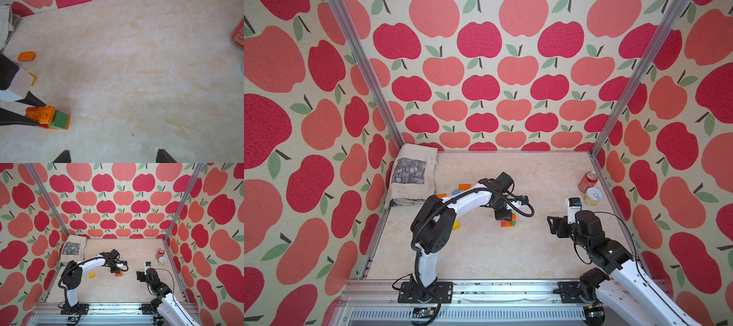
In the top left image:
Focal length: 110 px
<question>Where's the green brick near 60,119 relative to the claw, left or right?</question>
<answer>left</answer>
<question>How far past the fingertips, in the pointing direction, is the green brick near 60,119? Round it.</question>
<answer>13 centimetres</answer>
